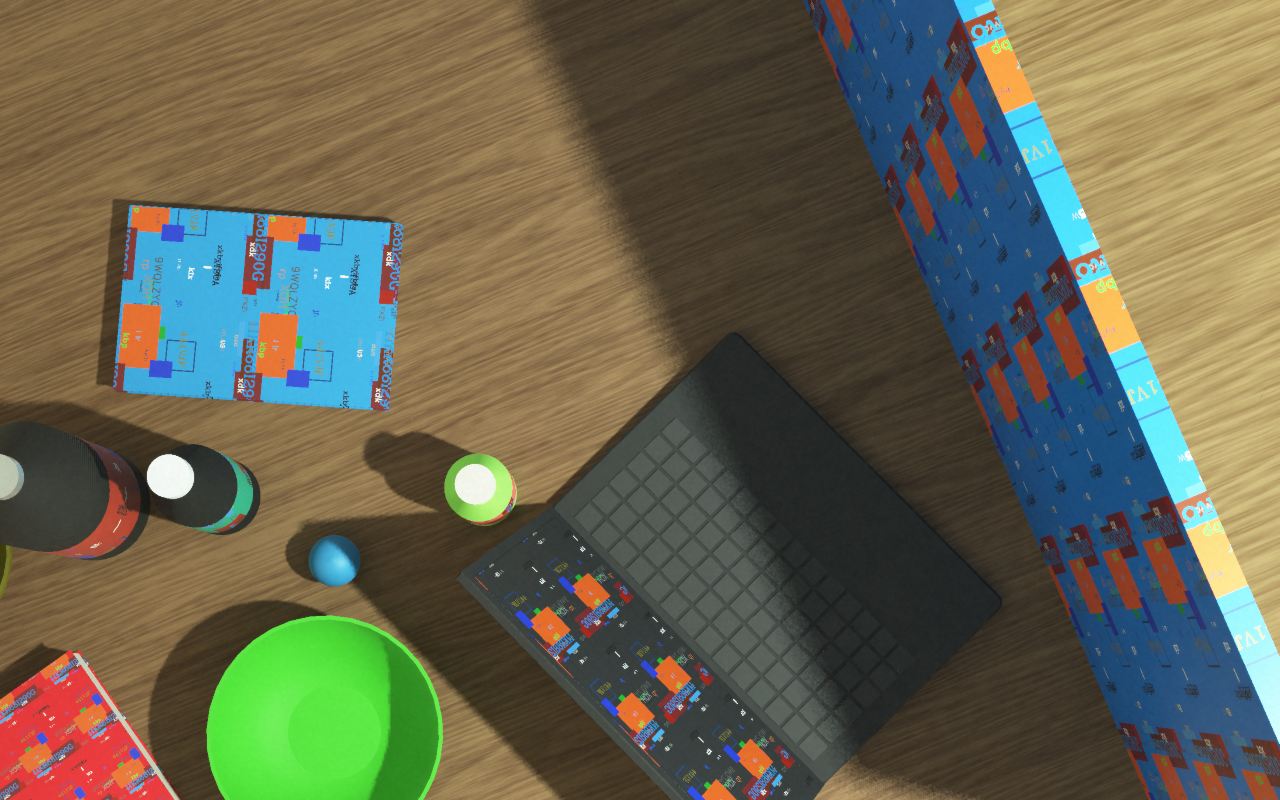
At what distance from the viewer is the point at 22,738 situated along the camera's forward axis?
2.04 metres

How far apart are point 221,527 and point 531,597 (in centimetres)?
25.1

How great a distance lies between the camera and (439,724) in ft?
6.58

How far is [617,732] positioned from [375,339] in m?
0.39

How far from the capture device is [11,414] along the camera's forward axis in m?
2.10

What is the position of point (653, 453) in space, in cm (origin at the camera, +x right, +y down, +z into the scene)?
(1.0, 4.2, 207.7)

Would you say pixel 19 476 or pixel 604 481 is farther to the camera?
pixel 604 481

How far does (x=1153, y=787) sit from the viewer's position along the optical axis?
201.4 centimetres

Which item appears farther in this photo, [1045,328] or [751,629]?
[751,629]

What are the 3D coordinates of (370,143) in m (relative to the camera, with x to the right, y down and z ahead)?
(-0.214, -0.203, 2.116)

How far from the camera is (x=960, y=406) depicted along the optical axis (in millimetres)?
2092

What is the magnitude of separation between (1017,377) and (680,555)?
1.103 ft

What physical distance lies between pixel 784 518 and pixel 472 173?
1.206ft

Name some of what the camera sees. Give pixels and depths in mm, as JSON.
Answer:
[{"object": "bowl", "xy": [324, 716], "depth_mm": 2068}, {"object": "book", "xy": [258, 307], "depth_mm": 2085}]

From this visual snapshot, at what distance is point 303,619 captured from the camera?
2015mm

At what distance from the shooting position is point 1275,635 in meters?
2.99

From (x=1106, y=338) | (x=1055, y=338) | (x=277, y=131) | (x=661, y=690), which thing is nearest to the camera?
(x=1106, y=338)

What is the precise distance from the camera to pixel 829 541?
81.52 inches
